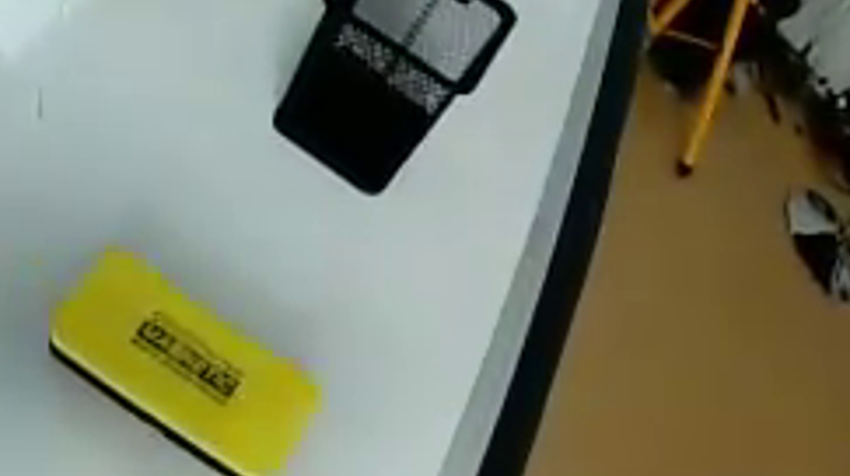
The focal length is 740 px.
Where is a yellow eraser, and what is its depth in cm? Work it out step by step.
Pixel: (232, 400)
Endpoints: (74, 293), (296, 444)
Size in pixels = sqrt((296 - 74)**2 + (444 - 293)**2) = 268 px
Physical size ~ 10.7 cm
Distance = focal length * physical size / size in pixels = 740 * 10.7 / 268 = 29.5 cm
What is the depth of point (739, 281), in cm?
166.2
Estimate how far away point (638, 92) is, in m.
1.871
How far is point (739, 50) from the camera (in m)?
2.066
